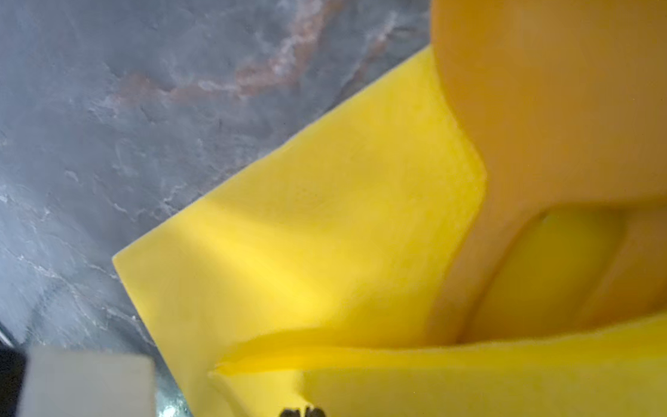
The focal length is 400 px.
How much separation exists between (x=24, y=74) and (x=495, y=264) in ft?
0.594

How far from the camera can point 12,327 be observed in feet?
0.974

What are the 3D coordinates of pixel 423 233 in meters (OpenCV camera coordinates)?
(0.017, 0.005, 0.082)

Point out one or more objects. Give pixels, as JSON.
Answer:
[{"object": "round-bowled orange plastic spoon", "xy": [620, 44]}]

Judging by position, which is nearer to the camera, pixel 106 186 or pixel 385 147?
pixel 385 147

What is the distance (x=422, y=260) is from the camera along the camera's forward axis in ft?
0.275

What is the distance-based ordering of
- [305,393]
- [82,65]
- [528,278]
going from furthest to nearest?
[82,65], [305,393], [528,278]

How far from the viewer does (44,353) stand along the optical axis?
6.0cm

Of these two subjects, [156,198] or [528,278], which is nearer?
[528,278]

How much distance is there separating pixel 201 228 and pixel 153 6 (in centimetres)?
5.9

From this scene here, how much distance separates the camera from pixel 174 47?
103 mm

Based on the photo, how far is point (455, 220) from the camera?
0.255ft

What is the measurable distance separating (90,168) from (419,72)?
13.2 centimetres

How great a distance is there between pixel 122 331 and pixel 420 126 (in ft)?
0.567

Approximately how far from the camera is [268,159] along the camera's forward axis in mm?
98

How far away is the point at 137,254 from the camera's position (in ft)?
0.481

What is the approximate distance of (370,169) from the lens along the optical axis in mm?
84

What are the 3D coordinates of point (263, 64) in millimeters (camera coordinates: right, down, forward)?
(-16, -31, 90)
